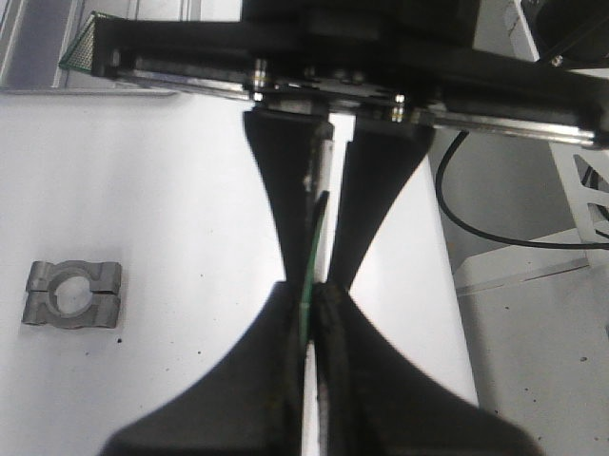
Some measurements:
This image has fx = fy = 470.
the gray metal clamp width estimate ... 52 mm
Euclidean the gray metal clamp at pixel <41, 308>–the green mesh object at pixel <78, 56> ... 200 mm
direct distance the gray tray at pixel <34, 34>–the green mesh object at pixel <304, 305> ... 374 mm
